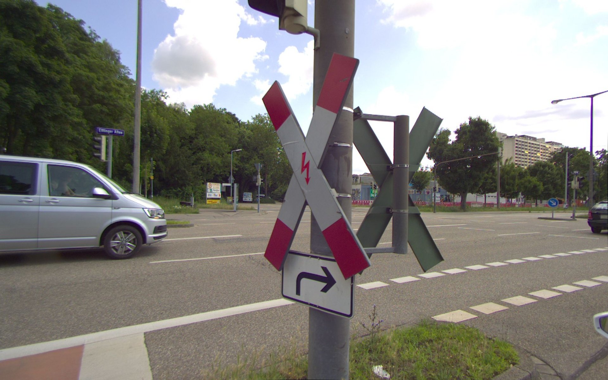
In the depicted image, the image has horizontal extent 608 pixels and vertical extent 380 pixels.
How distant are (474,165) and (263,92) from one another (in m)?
44.2

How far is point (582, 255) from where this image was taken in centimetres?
767

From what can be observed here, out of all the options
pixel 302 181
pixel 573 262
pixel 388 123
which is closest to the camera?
pixel 302 181

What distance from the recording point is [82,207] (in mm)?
6038

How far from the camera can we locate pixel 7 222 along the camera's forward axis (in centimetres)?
545

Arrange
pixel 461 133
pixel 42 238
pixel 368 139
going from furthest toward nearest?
1. pixel 461 133
2. pixel 42 238
3. pixel 368 139

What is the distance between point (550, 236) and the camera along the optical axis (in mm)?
11162

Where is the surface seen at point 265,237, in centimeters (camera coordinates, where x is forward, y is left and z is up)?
(940, 123, -131)

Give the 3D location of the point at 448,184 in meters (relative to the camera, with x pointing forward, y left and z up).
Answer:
(42.28, -19.23, 0.98)

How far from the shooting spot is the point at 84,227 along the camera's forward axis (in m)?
6.01

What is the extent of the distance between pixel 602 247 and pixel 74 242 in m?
13.2

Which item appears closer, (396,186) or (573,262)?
(396,186)

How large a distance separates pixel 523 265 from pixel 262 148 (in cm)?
5399

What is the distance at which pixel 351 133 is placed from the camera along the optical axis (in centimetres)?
224

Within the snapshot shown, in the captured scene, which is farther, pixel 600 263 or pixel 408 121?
pixel 600 263

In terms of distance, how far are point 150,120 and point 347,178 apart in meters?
23.0

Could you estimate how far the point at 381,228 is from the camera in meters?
2.38

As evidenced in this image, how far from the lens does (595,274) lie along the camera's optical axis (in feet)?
19.2

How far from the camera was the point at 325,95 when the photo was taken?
69.5 inches

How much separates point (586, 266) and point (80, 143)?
33.0 metres

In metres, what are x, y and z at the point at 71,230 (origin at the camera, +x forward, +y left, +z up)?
(5.95, 4.48, -0.69)

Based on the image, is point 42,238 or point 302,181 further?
point 42,238

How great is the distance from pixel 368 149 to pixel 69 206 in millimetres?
6139
